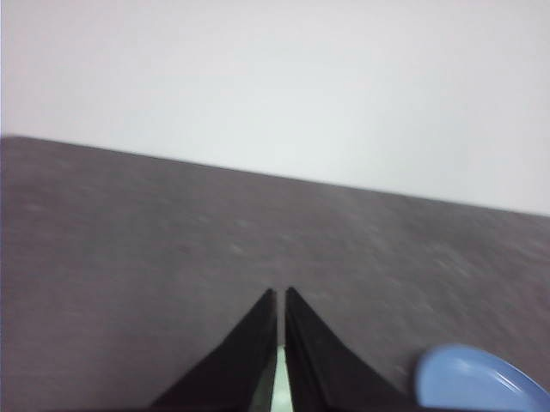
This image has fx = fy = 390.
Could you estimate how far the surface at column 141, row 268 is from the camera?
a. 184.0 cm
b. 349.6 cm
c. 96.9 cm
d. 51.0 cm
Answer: d
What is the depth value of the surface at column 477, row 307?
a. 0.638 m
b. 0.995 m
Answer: a
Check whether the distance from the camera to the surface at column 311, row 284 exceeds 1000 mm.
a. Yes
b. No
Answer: b
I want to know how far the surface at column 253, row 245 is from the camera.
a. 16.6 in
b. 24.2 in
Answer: b
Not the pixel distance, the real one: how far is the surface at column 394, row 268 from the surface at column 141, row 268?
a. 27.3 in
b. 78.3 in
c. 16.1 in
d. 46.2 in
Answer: c
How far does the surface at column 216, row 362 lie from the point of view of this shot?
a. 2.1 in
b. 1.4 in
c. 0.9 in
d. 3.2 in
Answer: d
